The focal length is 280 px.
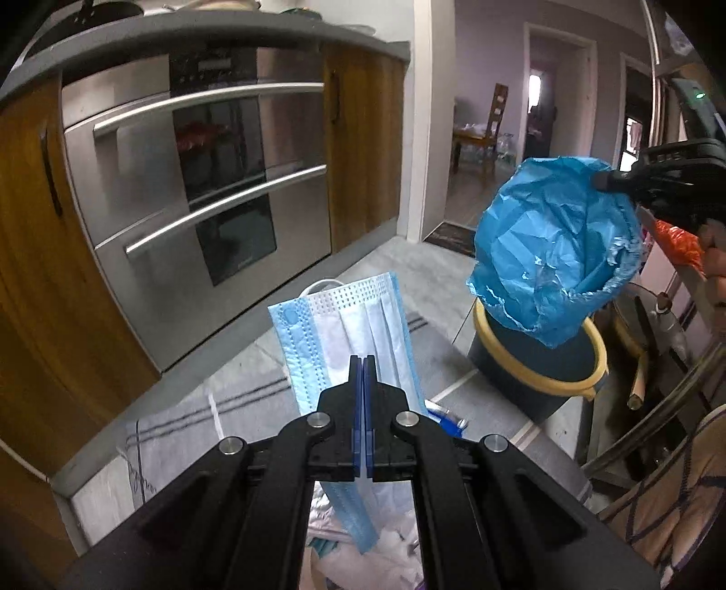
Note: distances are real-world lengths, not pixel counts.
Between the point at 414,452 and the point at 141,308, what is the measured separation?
1.784ft

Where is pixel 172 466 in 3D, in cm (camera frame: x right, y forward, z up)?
(-23.1, 23.8, -20.8)

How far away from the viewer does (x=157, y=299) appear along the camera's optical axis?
43.4cm

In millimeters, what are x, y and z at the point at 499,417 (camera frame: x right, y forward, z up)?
(178, 301, -153)

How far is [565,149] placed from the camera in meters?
2.491

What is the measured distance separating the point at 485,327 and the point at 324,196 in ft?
1.814

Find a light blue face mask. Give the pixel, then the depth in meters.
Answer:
(345, 317), 0.134 meters

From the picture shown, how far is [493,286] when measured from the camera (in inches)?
9.67

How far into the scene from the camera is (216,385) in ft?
1.969

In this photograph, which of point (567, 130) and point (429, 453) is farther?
point (567, 130)

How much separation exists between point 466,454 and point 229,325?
0.656 m

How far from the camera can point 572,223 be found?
193mm

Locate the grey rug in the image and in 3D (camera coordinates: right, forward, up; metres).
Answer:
(181, 435), at (-0.231, 0.276, -0.179)

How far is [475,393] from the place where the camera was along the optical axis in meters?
0.334

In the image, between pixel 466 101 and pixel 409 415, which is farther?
pixel 466 101

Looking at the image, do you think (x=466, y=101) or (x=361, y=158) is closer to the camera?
(x=361, y=158)

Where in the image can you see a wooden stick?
(639,381)

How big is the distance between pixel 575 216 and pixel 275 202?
58.1 centimetres

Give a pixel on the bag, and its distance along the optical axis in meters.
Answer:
[558, 254], 0.203 meters

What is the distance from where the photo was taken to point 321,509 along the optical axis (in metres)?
0.203

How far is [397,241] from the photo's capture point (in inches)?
45.34
